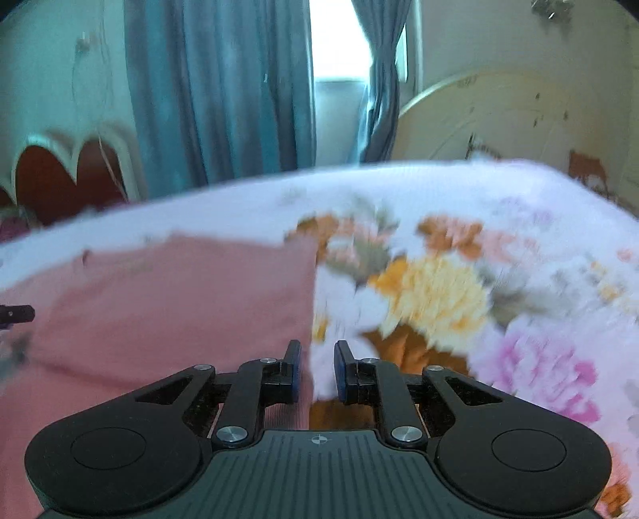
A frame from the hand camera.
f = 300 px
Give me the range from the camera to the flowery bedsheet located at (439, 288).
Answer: 0.248 m
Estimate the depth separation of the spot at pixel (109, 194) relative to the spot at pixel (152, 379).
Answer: 1.037 m
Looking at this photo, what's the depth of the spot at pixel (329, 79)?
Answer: 1.069 m
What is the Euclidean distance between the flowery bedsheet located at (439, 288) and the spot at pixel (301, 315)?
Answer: 0.124 m
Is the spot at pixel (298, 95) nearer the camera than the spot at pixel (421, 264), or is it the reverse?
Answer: the spot at pixel (421, 264)
